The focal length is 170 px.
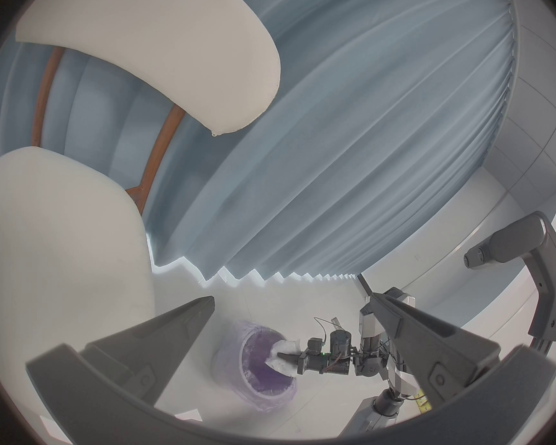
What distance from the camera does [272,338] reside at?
1.664 ft

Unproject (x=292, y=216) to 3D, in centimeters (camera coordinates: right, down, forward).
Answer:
(5.6, -2.2, 64.4)

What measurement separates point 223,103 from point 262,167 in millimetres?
301

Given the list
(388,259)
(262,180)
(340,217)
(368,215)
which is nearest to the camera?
(262,180)

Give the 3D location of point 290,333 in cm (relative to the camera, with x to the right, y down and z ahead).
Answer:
(6.2, 64.4, 85.0)

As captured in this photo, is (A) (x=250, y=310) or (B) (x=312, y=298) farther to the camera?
(B) (x=312, y=298)

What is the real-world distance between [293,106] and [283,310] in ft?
3.339

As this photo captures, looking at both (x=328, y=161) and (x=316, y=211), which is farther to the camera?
(x=316, y=211)

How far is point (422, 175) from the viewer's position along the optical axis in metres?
0.788

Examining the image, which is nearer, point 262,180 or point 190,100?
point 190,100

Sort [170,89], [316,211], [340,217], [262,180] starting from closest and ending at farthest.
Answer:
[170,89] → [262,180] → [316,211] → [340,217]

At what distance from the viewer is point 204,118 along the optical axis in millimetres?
199

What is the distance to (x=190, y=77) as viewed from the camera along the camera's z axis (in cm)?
16.0

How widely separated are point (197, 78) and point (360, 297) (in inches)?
103.33

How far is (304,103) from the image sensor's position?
0.338 metres

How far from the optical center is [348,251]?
51.89 inches

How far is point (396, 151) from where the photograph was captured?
593mm

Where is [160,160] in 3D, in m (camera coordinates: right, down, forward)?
(-0.246, -0.127, 0.291)

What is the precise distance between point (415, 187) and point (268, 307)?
120.6 centimetres

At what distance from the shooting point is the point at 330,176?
56.0 cm

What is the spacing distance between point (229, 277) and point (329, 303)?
1.009 m

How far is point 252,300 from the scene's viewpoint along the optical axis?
33.42 inches

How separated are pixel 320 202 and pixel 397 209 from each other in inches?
32.26
